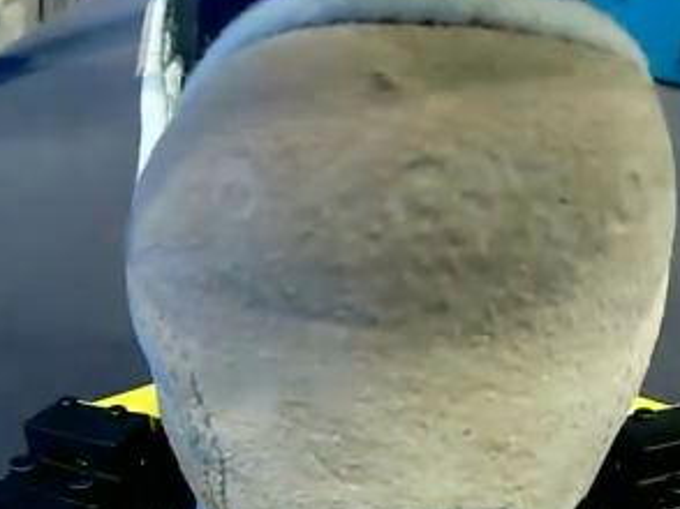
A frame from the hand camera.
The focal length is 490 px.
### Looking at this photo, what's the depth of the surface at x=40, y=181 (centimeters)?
About 22.1 cm.

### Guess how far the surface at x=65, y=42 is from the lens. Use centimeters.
About 39.2 cm.

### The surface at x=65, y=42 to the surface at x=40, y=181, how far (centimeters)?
About 26.3 cm.

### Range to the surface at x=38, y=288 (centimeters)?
About 16.9 cm.

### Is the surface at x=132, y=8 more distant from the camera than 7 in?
Yes.

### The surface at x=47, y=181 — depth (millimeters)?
About 221 mm.

